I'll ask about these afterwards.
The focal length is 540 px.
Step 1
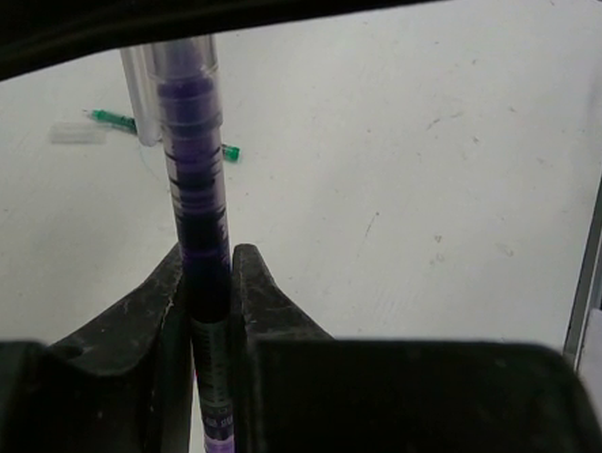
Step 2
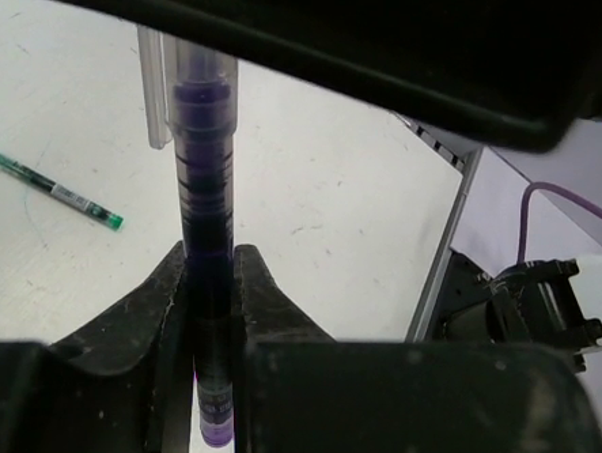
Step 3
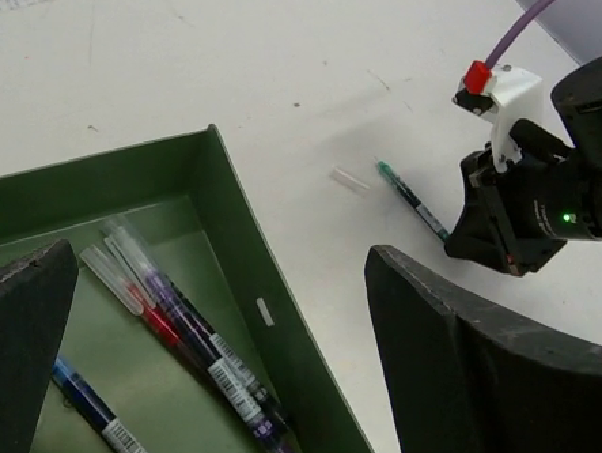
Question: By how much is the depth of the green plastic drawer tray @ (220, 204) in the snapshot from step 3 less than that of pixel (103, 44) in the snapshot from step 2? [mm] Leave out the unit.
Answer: 204

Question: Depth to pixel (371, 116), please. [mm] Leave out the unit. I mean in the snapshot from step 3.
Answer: 571

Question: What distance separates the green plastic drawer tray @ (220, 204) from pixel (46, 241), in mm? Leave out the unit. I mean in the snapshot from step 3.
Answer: 93

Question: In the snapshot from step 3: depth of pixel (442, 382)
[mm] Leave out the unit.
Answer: 100

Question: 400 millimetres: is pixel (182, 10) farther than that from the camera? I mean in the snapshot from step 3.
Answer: Yes

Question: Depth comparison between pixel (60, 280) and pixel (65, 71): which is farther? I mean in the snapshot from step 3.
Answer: pixel (65, 71)

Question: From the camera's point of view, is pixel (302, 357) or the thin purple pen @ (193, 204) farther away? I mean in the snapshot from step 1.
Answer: thin purple pen @ (193, 204)

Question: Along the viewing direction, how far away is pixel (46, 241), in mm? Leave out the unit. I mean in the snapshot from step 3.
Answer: 265

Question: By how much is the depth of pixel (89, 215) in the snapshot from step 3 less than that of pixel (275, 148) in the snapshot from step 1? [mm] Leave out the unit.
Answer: 139

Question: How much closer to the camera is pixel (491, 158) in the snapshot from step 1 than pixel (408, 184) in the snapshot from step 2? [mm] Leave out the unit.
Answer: 167

